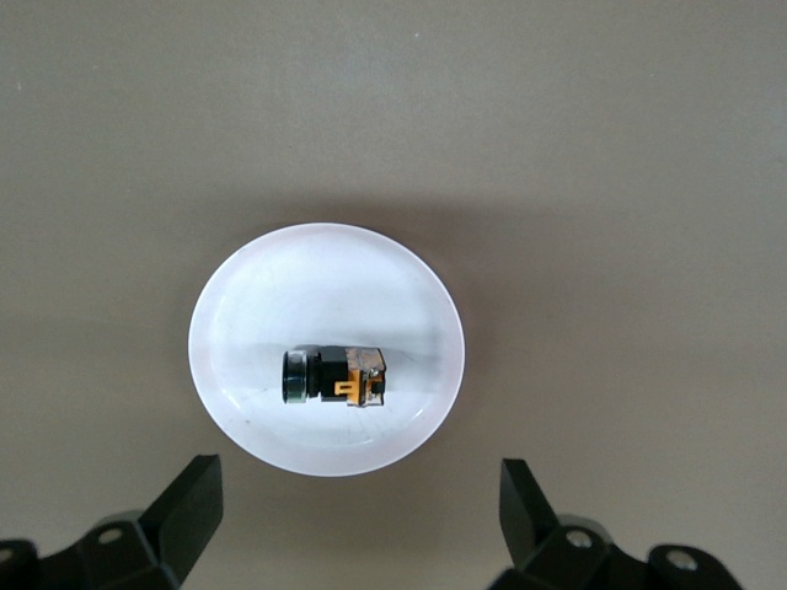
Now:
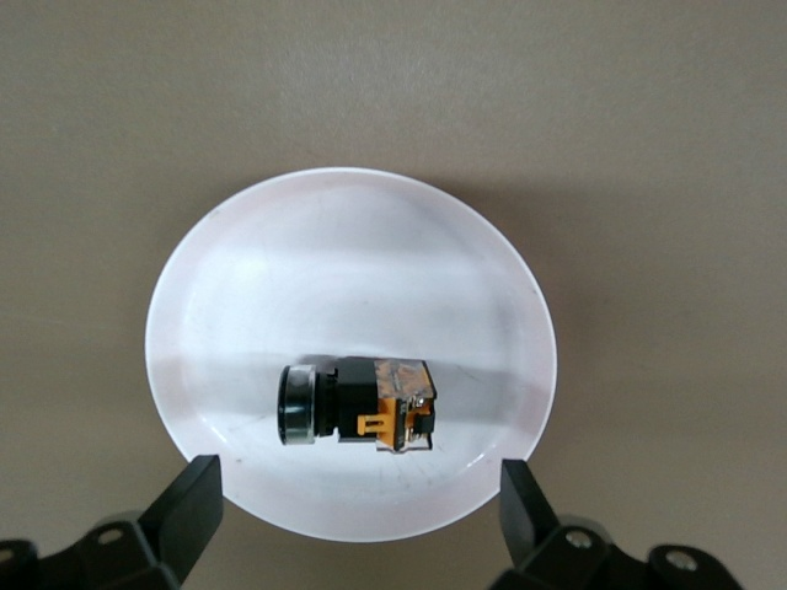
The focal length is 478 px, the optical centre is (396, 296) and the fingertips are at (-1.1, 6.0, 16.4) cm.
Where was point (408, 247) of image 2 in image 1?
[369, 273]
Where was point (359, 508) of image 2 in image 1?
[334, 452]
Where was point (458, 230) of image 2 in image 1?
[402, 262]
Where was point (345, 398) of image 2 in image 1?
[326, 371]
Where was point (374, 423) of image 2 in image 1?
[345, 387]
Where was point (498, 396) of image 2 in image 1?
[428, 372]
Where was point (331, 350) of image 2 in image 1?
[315, 341]
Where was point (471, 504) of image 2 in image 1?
[411, 447]
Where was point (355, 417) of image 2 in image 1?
[333, 383]
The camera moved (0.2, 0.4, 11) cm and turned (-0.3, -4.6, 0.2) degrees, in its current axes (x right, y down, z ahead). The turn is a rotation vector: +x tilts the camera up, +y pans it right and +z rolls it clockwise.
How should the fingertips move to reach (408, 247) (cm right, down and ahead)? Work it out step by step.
Same point in image 1: (369, 273)
Lens distortion: small, but the parallax is too slight for a reliable depth
Depth by eye ≈ 21.4 cm
Right of the camera = (x − centre x) × depth ÷ focal length = (408 − 396) × 21.4 ÷ 478 = 0.5 cm
Down from the camera = (y − centre y) × depth ÷ focal length = (247 − 296) × 21.4 ÷ 478 = -2.2 cm
From the fingertips = (right, down, depth) − fingertips = (0.5, -2.2, 21.4) − (-1.1, 6.0, 16.4) = (1.6, -8.2, 5.0) cm
If I closed now, would that point be between the fingertips? no
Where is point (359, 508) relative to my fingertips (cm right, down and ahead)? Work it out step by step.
Same point in image 1: (334, 452)
Lens distortion: small
Corrected for the turn = (334, 452) rotated by (0.3, 4.6, -0.2) degrees = (373, 448)
Disparity in y = 448 − 508 = -60 px
Pixels from centre = 448 − 296 = 152 px
Depth = (focal length × move down − pixels from centre × move ahead) ÷ disparity = (478 × 0.4 − 152 × 11) ÷ (-60) = (191.2 − 1672) ÷ (-60) = -1480.8 ÷ (-60) = 24.7 cm
Right of the camera = (x − centre x) × depth ÷ focal length = (359 − 396) × 24.7 ÷ 478 = -1.9 cm
Down from the camera = (y − centre y) × depth ÷ focal length = (508 − 296) × 24.7 ÷ 478 = 11.0 cm
From the fingertips = (right, down, depth) − fingertips = (-1.9, 11.0, 24.7) − (-1.1, 6.0, 16.4) = (-0.8, 5.0, 8.3) cm
If I closed now, would that point be between the fingertips? no
